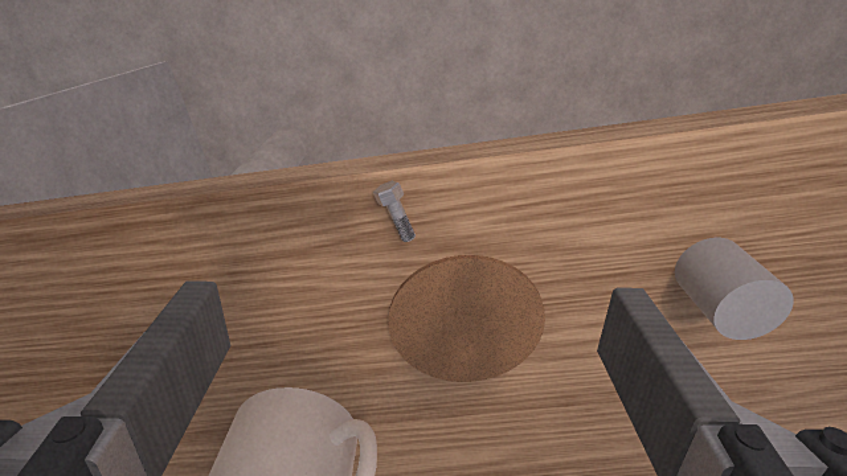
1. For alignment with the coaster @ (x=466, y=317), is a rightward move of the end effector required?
Yes.
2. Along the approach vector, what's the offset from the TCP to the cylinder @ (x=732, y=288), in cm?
8.0 centimetres.
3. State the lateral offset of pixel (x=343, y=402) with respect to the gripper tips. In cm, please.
5.2 centimetres left.
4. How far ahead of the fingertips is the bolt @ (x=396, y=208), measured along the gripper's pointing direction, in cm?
11.2 centimetres.
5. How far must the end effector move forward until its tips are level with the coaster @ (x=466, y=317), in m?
0.117 metres.
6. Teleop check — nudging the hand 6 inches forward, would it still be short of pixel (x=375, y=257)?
No.
